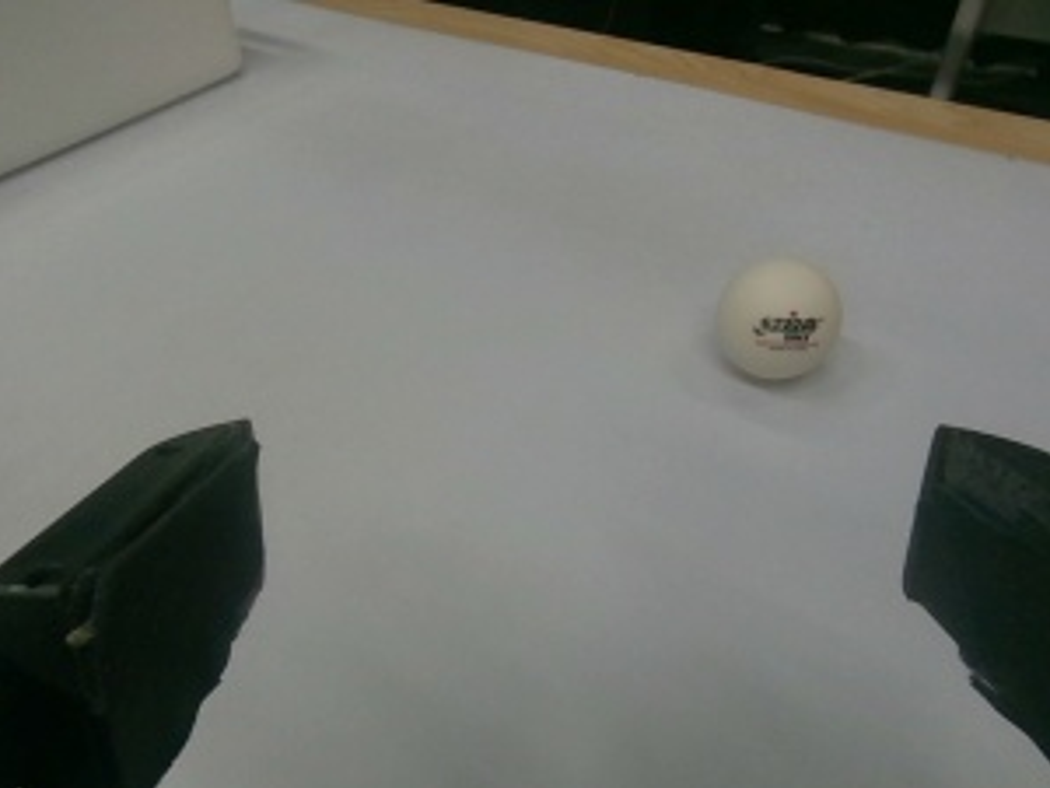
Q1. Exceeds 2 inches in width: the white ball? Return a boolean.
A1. False

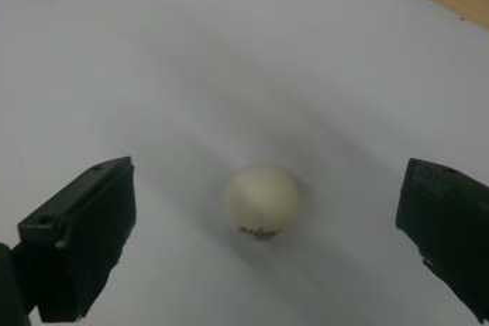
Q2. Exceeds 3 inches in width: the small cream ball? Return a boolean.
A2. False

